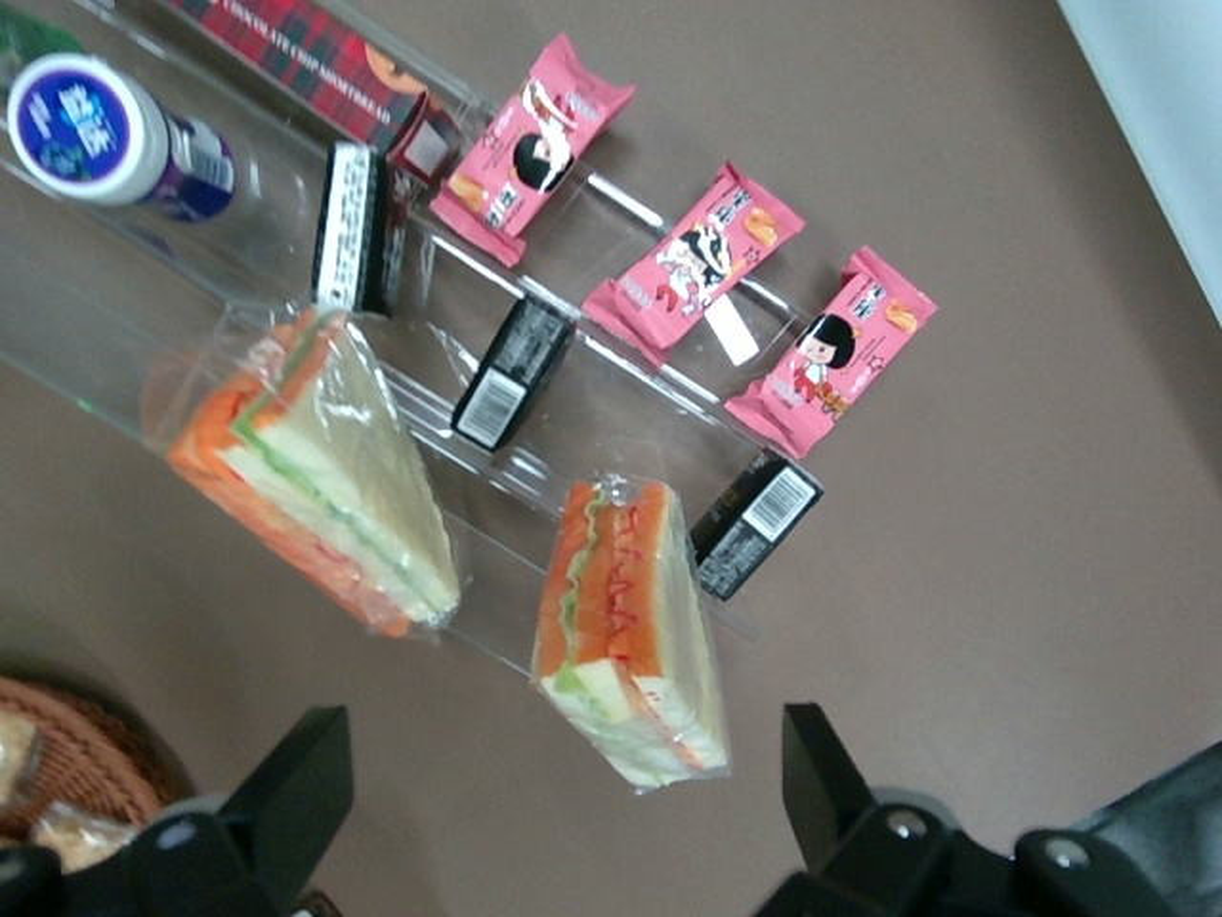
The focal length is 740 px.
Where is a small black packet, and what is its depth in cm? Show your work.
Location: (766, 501)
Edges: (718, 497), (774, 547)
Span in pixels = √((774 − 718)² + (547 − 497)²) = 75 px
Actual span ≈ 3.8 cm
Distance from the camera = focal length × actual span ÷ span in pixels = 740 × 3.8 ÷ 75 = 37.5 cm
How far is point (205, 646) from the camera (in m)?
0.500
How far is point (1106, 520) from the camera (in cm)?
50.2
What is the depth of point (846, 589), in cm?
50.4
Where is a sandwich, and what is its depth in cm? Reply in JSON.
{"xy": [621, 663], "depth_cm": 24.5}
